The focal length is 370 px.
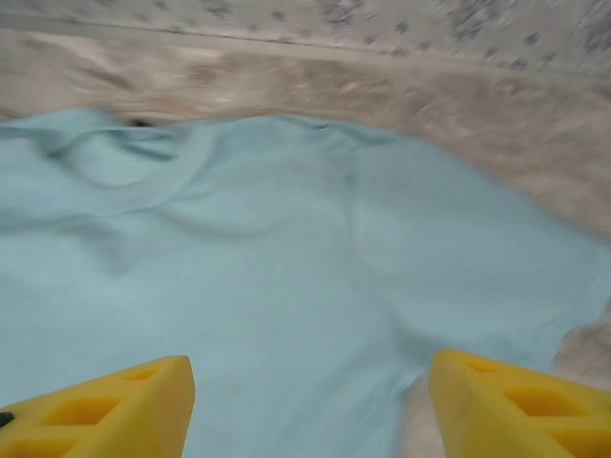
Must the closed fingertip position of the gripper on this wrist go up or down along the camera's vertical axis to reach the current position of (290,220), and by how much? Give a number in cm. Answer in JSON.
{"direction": "up", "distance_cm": 4.2}

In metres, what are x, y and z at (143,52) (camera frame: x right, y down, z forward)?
(-0.158, -0.172, 0.358)

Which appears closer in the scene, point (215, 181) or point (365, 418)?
point (365, 418)

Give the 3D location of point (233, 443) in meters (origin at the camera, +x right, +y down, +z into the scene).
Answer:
(-0.050, 0.146, 0.252)

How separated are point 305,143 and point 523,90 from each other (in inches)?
7.99

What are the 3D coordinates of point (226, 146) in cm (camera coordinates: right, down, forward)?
(-6.9, -7.2, 32.3)

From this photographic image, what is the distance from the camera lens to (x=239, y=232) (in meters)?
0.30

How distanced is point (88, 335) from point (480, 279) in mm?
299

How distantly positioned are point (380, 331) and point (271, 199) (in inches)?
5.25

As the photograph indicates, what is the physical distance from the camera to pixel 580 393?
6.7 centimetres

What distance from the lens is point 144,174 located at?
0.32 metres

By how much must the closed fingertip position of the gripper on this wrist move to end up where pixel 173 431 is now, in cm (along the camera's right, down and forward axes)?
(-3.1, 1.0, -1.0)

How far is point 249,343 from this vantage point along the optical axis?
27.2 centimetres

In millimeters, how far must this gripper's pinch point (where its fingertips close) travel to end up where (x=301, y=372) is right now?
184

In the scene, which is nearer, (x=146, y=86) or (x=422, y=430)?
(x=422, y=430)

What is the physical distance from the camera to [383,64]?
0.35 metres

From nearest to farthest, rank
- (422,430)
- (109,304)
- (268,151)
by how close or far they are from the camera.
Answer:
(422,430), (109,304), (268,151)

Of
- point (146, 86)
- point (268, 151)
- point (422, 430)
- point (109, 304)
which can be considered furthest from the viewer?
point (146, 86)

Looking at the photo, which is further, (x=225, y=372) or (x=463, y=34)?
(x=463, y=34)

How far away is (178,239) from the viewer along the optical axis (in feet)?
0.98

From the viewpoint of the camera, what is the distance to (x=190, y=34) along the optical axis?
363 mm

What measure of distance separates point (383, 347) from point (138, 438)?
22.4 centimetres

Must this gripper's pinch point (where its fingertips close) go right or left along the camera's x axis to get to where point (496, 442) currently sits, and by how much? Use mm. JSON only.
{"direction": "right", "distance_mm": 32}

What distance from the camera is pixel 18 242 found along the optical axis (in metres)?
0.30

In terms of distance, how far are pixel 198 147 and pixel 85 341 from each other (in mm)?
177

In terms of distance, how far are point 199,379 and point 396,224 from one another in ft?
0.62

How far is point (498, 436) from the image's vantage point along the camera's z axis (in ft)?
0.21
